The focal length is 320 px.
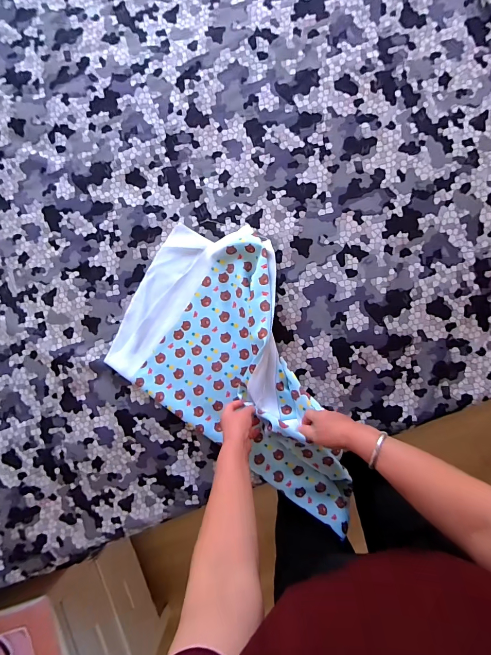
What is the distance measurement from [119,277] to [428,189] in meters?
0.66

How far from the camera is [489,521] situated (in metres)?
0.32

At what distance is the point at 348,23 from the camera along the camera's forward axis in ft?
2.20

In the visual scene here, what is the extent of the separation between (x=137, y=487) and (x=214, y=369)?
0.31 metres

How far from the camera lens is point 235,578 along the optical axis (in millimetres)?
346

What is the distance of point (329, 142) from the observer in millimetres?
663

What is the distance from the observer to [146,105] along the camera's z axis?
0.71 meters

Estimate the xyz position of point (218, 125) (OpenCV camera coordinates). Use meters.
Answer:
(-0.058, -0.431, 0.691)

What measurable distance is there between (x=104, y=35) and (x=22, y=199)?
1.334 feet

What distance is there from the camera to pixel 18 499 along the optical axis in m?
0.72

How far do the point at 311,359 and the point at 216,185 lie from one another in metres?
0.42

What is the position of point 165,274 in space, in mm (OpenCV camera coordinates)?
(-170, -112, 689)

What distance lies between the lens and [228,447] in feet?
1.68

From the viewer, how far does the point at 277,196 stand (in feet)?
2.21

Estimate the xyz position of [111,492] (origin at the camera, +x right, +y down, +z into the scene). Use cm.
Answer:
(-29.3, 36.1, 71.0)

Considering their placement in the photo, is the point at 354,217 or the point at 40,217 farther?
the point at 40,217

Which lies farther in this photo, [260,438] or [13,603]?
[13,603]

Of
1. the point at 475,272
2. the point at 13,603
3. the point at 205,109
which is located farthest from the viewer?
the point at 13,603

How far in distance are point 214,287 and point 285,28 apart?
0.56 m

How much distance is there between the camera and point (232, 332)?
66.8cm

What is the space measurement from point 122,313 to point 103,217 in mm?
218

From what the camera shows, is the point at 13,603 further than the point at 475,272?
Yes

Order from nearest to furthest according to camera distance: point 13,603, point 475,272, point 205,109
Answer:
point 475,272
point 205,109
point 13,603
